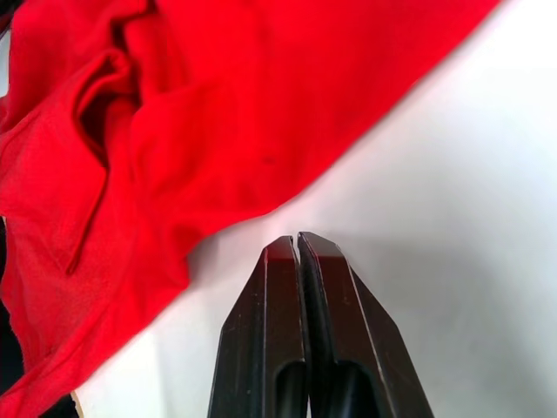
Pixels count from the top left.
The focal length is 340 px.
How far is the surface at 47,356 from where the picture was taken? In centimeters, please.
17.1
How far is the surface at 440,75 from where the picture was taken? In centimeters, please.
8.9
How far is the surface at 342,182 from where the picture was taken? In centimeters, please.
10.1
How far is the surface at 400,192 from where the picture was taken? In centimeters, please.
9.6
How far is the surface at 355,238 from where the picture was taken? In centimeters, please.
10.1
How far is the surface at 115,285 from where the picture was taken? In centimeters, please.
14.9
